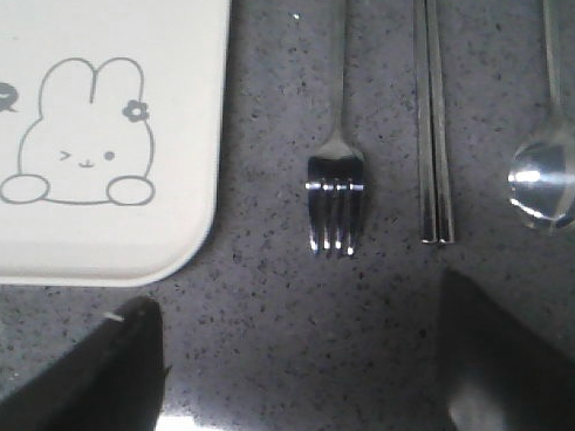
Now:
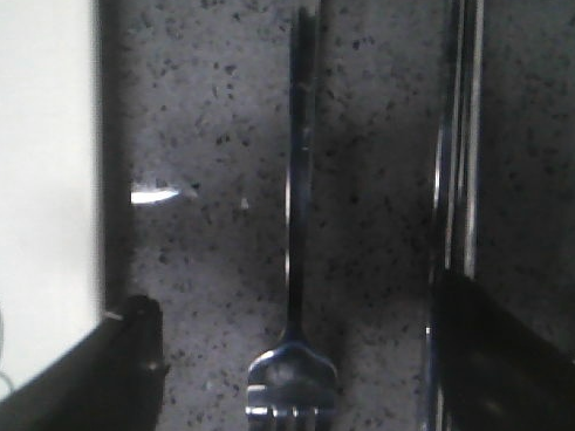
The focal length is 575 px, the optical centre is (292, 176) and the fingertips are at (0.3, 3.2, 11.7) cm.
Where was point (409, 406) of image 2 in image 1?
[413, 207]
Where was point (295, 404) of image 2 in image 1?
[338, 180]
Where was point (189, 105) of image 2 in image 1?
[274, 34]
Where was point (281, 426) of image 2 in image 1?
[329, 197]
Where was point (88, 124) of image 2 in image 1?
[221, 26]
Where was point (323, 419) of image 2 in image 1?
[356, 193]
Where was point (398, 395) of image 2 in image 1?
[405, 199]
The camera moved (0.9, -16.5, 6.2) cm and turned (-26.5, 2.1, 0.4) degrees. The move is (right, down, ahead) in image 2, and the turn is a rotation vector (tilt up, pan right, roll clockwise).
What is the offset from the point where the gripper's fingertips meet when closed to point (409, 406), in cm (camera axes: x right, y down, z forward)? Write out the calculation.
In image 1: (413, 207)
Lens distortion: small
Without the rotation = (413, 207) rotated by (26.5, -2.1, -0.4) degrees = (400, -73)
Shift in y = -73 - 406 = -479 px
Pixels from centre = -73 - 176 = -249 px
Depth = (focal length · move down - pixels from centre · move ahead) / shift = (575 · (-16.5) - (-249) · 6.2) / (-479) = (-9487.5 - (-1543.8)) / (-479) = -7943.7 / (-479) = 16.6 cm
Right of the camera = (x - centre x) · depth / focal length = (409 - 292) · 16.6 / 575 = 3.4 cm
Down from the camera = (y - centre y) · depth / focal length = (406 - 176) · 16.6 / 575 = 6.6 cm
From the fingertips = (right, down, depth) - fingertips = (3.4, 6.6, 16.6) - (0.3, 3.2, 11.7) = (3.1, 3.4, 4.9) cm
Between the fingers? no
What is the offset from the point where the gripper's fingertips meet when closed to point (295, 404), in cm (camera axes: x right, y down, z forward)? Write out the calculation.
In image 1: (338, 180)
Lens distortion: small
Without the rotation = (338, 180) rotated by (26.5, -2.1, -0.4) degrees = (319, -106)
Shift in y = -106 - 404 = -510 px
Pixels from centre = -106 - 176 = -282 px
Depth = (focal length · move down - pixels from centre · move ahead) / shift = (575 · (-16.5) - (-282) · 6.2) / (-510) = (-9487.5 - (-1748.4)) / (-510) = -7739.1 / (-510) = 15.2 cm
Right of the camera = (x - centre x) · depth / focal length = (295 - 292) · 15.2 / 575 = 0.1 cm
Down from the camera = (y - centre y) · depth / focal length = (404 - 176) · 15.2 / 575 = 6.0 cm
From the fingertips = (right, down, depth) - fingertips = (0.1, 6.0, 15.2) - (0.3, 3.2, 11.7) = (-0.2, 2.8, 3.5) cm
Between the fingers? no
